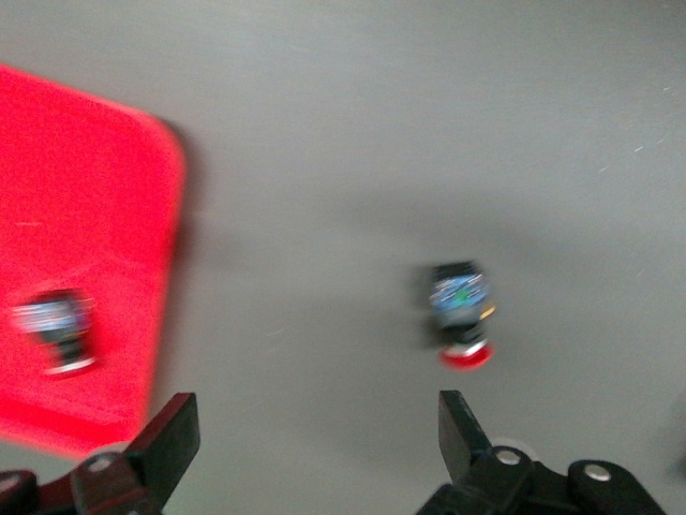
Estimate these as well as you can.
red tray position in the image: (87, 193)
